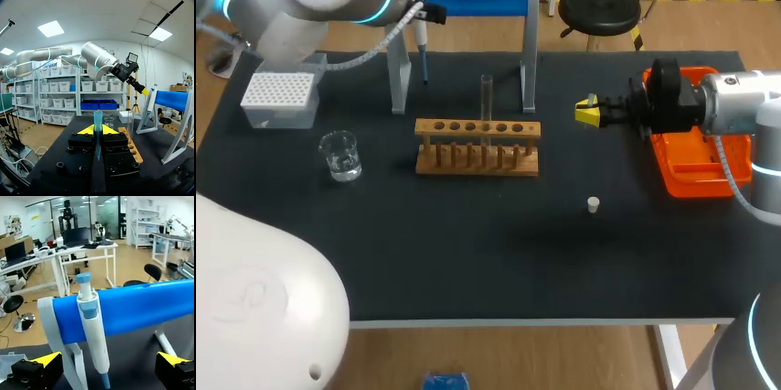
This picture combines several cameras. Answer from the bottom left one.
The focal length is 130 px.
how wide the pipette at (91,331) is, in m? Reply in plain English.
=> A grasp on the pipette at (91,331) requires a jaw opening of about 0.023 m.
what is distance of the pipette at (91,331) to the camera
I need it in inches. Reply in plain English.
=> The pipette at (91,331) sits 5.8 in from the camera.
